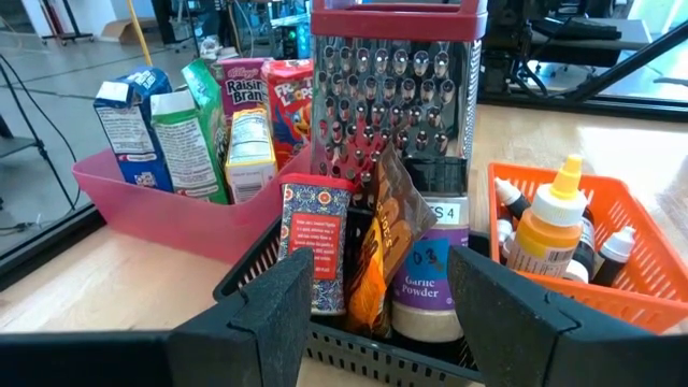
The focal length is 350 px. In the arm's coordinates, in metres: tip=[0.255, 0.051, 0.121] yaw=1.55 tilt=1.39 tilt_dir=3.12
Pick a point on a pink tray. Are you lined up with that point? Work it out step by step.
Pink tray: pixel (213, 230)
Where the gripper would land if it went straight down: below the image
Error right in the image ≈ -0.116 m
Error up in the image ≈ 0.136 m
Image right, in the arm's axes = (cos(yaw), sin(yaw)) = (cos(1.55), sin(1.55)) = (0.021, 1.000)
Image up, in the arm's axes = (-sin(yaw), cos(yaw)) = (-1.000, 0.021)
Move = error right * image right + error up * image up = -0.116 * (0.021, 1.000) + 0.136 * (-1.000, 0.021) = (-0.138, -0.113) m
New position = tip + move = (0.255, 0.051) + (-0.138, -0.113) = (0.117, -0.062) m
Length of the move = sqrt((-0.138)^2 + (-0.113)^2) = 0.178 m
Lined up (within 0.02 m)? 0.178 >= 0.02, so no
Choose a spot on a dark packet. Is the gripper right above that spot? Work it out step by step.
Dark packet: pixel (404, 218)
Where the gripper would land if it went straight down: below the image
Error right in the image ≈ 0.016 m
Error up in the image ≈ 0.050 m
Image right, in the arm's axes = (cos(yaw), sin(yaw)) = (cos(1.55), sin(1.55)) = (0.021, 1.000)
Image up, in the arm's axes = (-sin(yaw), cos(yaw)) = (-1.000, 0.021)
Move = error right * image right + error up * image up = 0.016 * (0.021, 1.000) + 0.050 * (-1.000, 0.021) = (-0.050, 0.017) m
New position = tip + move = (0.255, 0.051) + (-0.050, 0.017) = (0.205, 0.068) m
Length of the move = sqrt((-0.050)^2 + 0.017^2) = 0.053 m
Lined up (within 0.02 m)? 0.053 >= 0.02, so no
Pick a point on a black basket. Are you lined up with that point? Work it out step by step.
Black basket: pixel (404, 361)
Where the gripper would land if it went straight down: below the image
Error right in the image ≈ 0.018 m
Error up in the image ≈ 0.024 m
Image right, in the arm's axes = (cos(yaw), sin(yaw)) = (cos(1.55), sin(1.55)) = (0.021, 1.000)
Image up, in the arm's axes = (-sin(yaw), cos(yaw)) = (-1.000, 0.021)
Move = error right * image right + error up * image up = 0.018 * (0.021, 1.000) + 0.024 * (-1.000, 0.021) = (-0.024, 0.019) m
New position = tip + move = (0.255, 0.051) + (-0.024, 0.019) = (0.231, 0.070) m
Length of the move = sqrt((-0.024)^2 + 0.019^2) = 0.031 m
Lined up (within 0.02 m)? 0.031 >= 0.02, so no
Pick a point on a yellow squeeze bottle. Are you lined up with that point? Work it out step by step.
Yellow squeeze bottle: pixel (548, 232)
Where the gripper would land if it went straight down: below the image
Error right in the image ≈ 0.108 m
Error up in the image ≈ 0.081 m
Image right, in the arm's axes = (cos(yaw), sin(yaw)) = (cos(1.55), sin(1.55)) = (0.021, 1.000)
Image up, in the arm's axes = (-sin(yaw), cos(yaw)) = (-1.000, 0.021)
Move = error right * image right + error up * image up = 0.108 * (0.021, 1.000) + 0.081 * (-1.000, 0.021) = (-0.079, 0.110) m
New position = tip + move = (0.255, 0.051) + (-0.079, 0.110) = (0.176, 0.161) m
Length of the move = sqrt((-0.079)^2 + 0.110^2) = 0.135 m
Lined up (within 0.02 m)? 0.135 >= 0.02, so no
